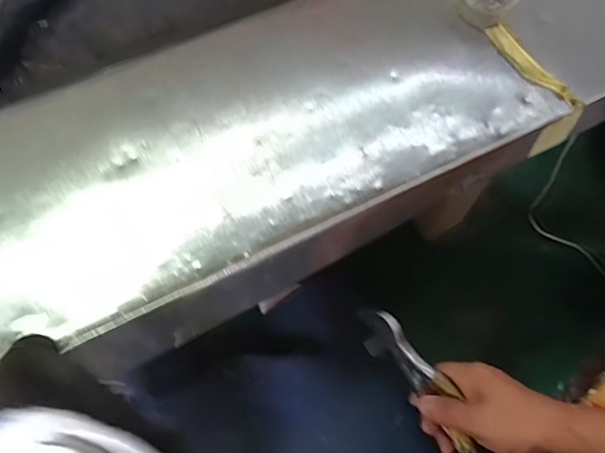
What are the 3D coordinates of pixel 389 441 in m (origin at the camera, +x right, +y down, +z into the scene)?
(0.085, 0.211, 0.487)

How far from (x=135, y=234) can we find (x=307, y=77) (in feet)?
0.67

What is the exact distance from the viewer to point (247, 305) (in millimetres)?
408

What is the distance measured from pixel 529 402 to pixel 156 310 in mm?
313

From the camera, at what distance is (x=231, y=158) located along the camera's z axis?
1.401ft

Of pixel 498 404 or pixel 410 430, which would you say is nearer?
pixel 498 404

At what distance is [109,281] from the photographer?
1.274ft

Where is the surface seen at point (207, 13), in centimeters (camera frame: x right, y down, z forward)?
(-9.8, -21.8, 53.5)

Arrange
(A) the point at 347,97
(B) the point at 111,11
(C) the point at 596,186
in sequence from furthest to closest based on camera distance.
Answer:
(C) the point at 596,186 > (B) the point at 111,11 > (A) the point at 347,97

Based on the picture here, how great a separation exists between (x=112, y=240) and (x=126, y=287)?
0.04 m

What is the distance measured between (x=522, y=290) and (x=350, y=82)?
2.651 feet

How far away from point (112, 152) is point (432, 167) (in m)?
0.27

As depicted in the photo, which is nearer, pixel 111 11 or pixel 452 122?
pixel 452 122

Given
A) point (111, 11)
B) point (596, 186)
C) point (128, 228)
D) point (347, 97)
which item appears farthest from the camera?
point (596, 186)

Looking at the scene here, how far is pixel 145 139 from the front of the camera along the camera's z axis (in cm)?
43.2

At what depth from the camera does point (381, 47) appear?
471mm

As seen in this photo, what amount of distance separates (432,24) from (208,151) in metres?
0.24

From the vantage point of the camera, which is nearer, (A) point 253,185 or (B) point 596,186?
(A) point 253,185

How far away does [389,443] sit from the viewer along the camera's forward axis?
1.594ft

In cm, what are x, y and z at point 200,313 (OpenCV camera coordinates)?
(-8.0, 6.9, 39.7)

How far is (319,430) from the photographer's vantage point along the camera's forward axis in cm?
52.0

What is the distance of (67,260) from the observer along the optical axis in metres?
0.39

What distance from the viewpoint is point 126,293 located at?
384mm
